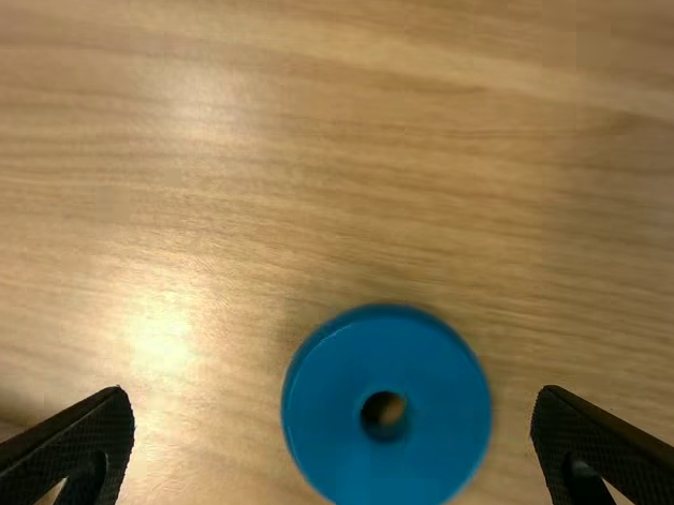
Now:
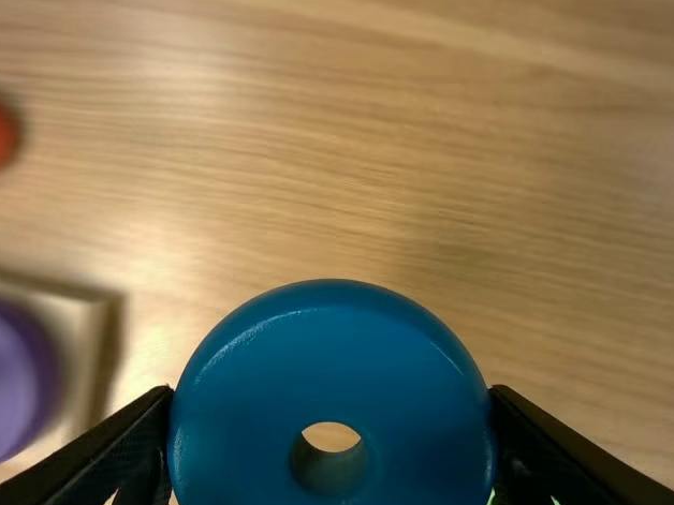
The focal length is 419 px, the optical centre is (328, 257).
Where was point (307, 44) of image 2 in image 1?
[303, 80]
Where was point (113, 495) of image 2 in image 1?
on the gripper
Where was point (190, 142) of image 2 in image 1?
[145, 213]
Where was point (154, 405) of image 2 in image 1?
on the gripper
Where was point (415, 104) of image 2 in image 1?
[454, 158]
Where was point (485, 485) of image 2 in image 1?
on the gripper
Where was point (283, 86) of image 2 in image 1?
[271, 136]
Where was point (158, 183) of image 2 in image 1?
[101, 269]
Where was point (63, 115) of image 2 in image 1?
out of view
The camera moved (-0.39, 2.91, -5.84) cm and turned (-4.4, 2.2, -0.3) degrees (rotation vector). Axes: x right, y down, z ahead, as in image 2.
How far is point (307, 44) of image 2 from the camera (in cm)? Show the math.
In image 1: (303, 80)
Lens distortion: small
Corrected for the turn = (303, 80) rotated by (4.4, -2.2, 0.3) degrees = (287, 40)
Disparity in x = 287 - 307 = -20 px
Pixels from centre = 287 - 328 = -41 px
Depth = (focal length * move right - pixels from centre * move ahead) / disparity = (419 * (-0.39) - (-41) * (-5.84)) / (-20) = (-163.41 - 239.44) / (-20) = -402.85 / (-20) = 20.1 cm
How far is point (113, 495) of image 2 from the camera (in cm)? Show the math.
In image 1: it moves with the camera, so can't triangulate
Depth by eye ≈ 5.6 cm
